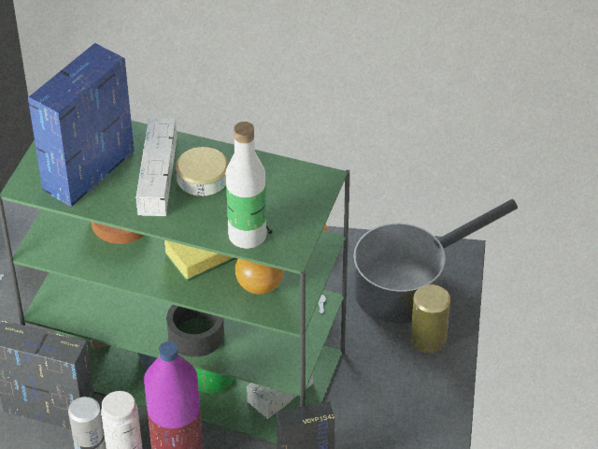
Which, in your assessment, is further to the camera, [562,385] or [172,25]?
[172,25]

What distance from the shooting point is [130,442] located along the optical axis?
9.601 feet

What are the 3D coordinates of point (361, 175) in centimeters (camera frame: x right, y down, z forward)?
(16.8, -13.3, 463.6)

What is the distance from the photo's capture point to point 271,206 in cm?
274.9

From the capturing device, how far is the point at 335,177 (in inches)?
109.96

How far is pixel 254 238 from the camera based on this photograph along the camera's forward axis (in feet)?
8.772

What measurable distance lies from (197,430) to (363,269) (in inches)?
21.89

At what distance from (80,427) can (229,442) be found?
0.275 m

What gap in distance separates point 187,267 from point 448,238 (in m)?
0.605

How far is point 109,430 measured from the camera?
290.1 centimetres

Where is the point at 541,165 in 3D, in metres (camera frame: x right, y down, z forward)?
(0.659, -0.161, 4.662)

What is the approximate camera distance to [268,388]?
302.1 cm

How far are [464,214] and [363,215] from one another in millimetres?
269

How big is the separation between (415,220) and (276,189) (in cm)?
178.2

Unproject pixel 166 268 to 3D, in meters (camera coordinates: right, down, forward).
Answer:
(-0.221, 0.074, 2.865)

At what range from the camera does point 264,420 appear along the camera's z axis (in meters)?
3.036

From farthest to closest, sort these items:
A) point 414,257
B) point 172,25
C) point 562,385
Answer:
point 172,25 > point 562,385 > point 414,257

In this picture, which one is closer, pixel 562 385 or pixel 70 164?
pixel 70 164

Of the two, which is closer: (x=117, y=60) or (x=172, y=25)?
(x=117, y=60)

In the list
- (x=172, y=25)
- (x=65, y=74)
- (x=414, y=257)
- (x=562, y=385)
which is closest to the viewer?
(x=65, y=74)

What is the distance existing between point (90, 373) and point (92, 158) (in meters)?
0.440

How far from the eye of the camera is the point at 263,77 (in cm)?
490.4

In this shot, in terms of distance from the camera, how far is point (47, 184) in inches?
108.31
